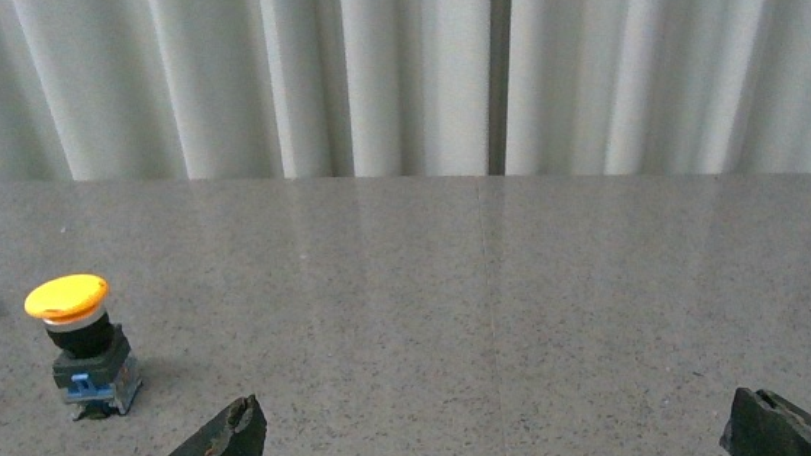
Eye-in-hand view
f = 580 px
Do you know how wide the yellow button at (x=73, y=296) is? 3.8 centimetres.
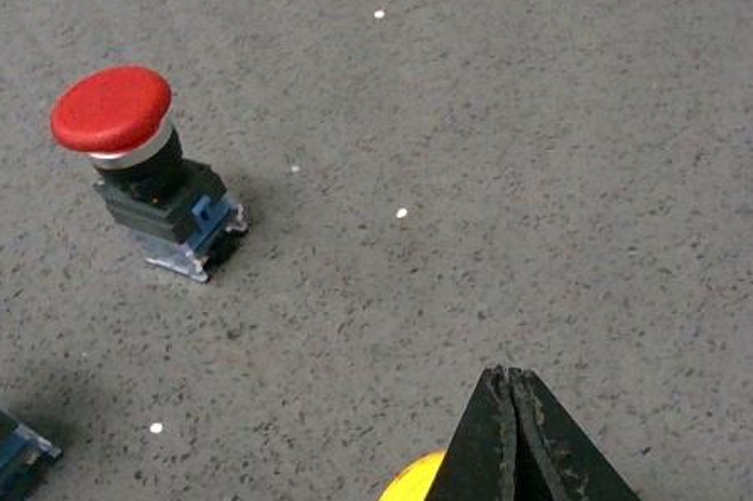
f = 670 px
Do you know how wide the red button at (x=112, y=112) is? 3.7 centimetres.
